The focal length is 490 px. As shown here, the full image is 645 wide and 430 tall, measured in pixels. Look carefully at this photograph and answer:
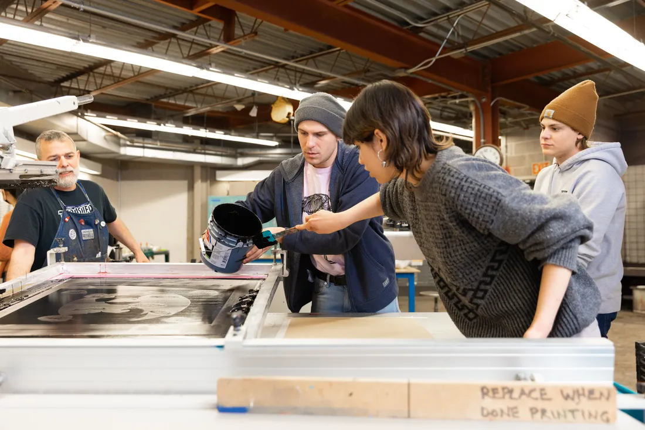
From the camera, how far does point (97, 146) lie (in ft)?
24.6

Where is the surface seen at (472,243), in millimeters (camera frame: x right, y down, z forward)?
(302, 57, 985)

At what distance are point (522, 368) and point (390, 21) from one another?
193 inches

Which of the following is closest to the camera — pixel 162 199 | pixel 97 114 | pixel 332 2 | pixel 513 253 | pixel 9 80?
pixel 513 253

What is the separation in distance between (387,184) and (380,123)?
295mm

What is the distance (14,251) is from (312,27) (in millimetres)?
3192

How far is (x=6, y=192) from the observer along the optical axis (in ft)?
8.70

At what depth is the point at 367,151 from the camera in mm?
1076

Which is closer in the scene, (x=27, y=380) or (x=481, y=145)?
(x=27, y=380)

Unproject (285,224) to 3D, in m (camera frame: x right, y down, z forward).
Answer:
(-0.14, 0.03, 1.78)

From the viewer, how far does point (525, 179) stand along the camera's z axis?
319 inches

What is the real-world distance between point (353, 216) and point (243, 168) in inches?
370

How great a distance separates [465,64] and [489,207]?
5737 mm

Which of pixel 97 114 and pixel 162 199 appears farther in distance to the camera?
pixel 162 199

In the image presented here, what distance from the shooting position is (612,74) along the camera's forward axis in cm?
687

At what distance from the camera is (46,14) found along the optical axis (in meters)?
4.76

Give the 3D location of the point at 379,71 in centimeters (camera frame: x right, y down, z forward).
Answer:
(78, -197, 670)

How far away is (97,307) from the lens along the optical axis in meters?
1.25

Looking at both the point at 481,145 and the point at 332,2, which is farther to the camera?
the point at 481,145

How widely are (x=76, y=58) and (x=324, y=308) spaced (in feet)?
18.7

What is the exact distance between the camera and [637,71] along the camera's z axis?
655 cm

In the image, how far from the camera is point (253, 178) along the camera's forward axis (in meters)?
10.6

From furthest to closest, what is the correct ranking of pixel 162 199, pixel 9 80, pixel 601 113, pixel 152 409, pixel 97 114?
pixel 162 199, pixel 601 113, pixel 97 114, pixel 9 80, pixel 152 409
